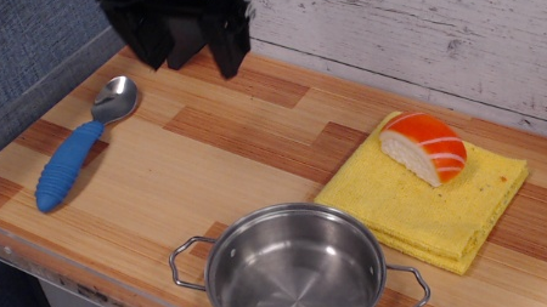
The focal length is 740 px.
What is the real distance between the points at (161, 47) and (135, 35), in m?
0.03
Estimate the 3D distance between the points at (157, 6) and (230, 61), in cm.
5.1
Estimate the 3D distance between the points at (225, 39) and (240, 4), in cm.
2.1
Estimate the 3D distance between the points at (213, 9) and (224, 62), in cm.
3.6
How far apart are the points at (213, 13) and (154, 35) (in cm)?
7.2
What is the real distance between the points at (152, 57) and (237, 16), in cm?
8.1
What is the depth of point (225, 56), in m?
0.42
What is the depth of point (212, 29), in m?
0.40
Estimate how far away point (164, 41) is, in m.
0.46
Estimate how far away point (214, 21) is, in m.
0.39
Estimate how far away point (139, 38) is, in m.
0.44
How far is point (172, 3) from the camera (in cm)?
41.2
